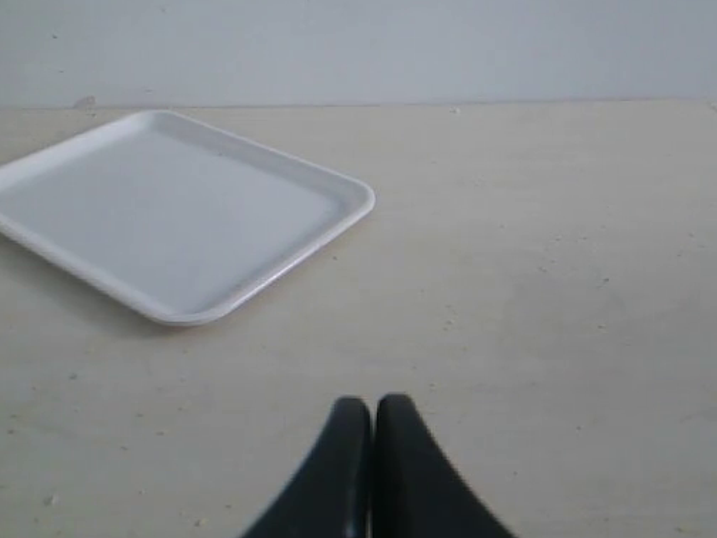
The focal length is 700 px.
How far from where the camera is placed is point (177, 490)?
12.55 inches

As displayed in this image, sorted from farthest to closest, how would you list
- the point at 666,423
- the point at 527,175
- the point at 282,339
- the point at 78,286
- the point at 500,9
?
the point at 500,9
the point at 527,175
the point at 78,286
the point at 282,339
the point at 666,423

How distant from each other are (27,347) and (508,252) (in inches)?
11.77

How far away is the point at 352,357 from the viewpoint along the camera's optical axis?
1.276 feet

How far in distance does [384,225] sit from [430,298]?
0.286 feet

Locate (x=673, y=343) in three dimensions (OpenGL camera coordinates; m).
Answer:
(0.181, -0.043, -0.400)

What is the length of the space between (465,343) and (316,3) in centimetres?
36.4

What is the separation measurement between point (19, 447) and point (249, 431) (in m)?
0.11

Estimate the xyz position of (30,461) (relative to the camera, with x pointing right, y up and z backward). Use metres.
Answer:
(-0.151, -0.089, -0.331)

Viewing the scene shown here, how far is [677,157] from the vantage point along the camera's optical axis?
59.3cm

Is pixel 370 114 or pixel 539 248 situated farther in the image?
pixel 370 114

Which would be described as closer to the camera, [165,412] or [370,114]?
[165,412]

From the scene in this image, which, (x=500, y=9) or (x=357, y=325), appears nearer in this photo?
(x=357, y=325)

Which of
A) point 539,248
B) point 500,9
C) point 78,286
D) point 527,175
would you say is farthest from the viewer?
point 500,9

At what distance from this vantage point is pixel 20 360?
38.5 cm

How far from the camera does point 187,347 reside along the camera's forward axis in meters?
0.39

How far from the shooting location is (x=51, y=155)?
1.855 ft

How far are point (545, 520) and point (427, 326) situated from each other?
0.14 meters

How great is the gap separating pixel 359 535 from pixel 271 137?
0.56 metres

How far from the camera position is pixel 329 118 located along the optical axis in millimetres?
649

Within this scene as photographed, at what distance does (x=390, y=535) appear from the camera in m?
0.09

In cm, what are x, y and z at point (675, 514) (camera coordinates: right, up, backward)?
(13.9, -10.8, -30.9)

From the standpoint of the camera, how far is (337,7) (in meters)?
0.62
